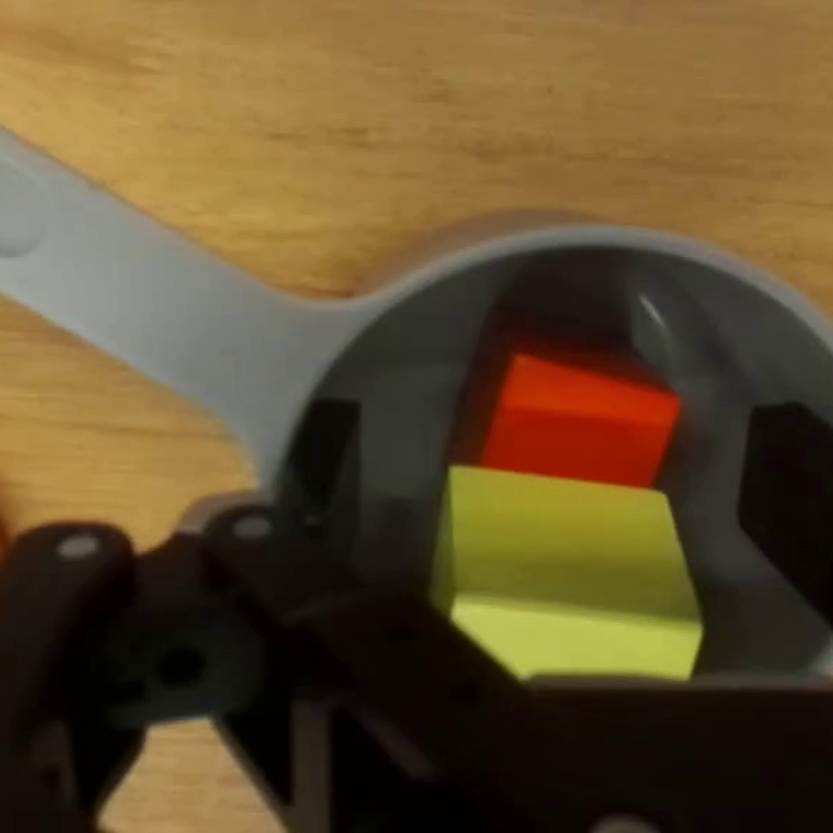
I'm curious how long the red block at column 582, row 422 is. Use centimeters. 2.9
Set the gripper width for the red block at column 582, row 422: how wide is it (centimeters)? 1.9
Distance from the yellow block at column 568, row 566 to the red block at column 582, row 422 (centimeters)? 2.7
